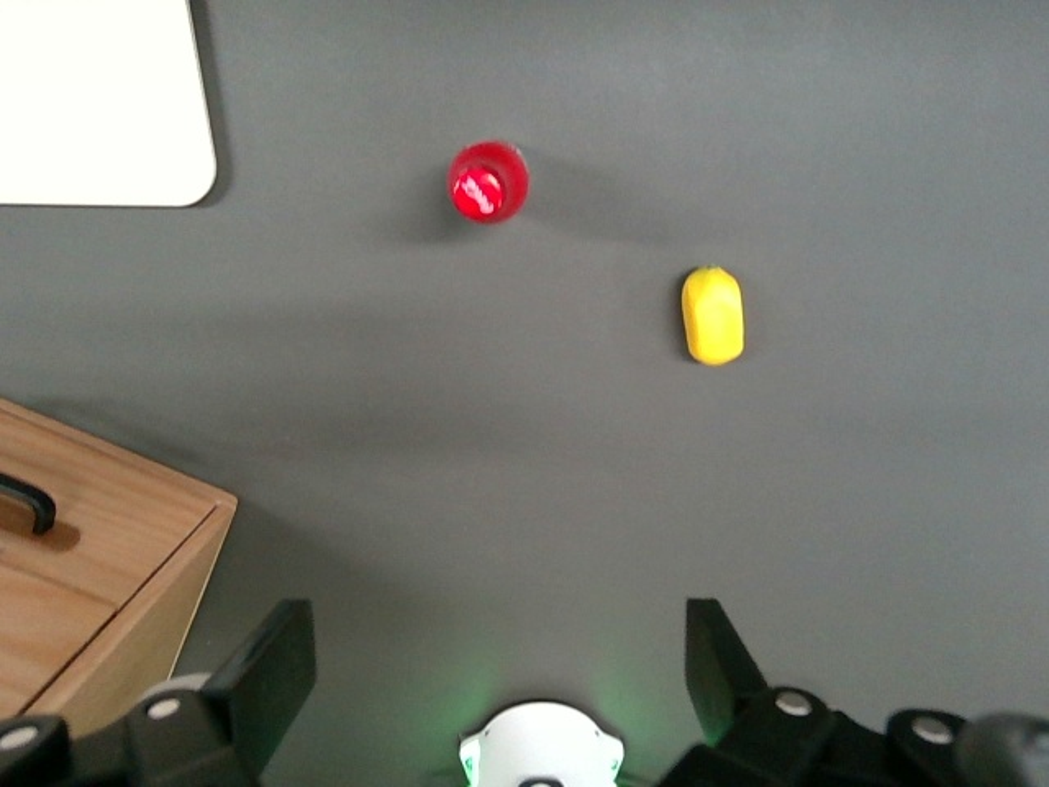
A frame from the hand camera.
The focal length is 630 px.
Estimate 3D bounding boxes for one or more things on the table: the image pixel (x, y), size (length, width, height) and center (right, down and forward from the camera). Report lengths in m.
1. red bottle: [489, 181], [0.041, 0.038, 0.184], [-0.019, -0.144, 0.411] m

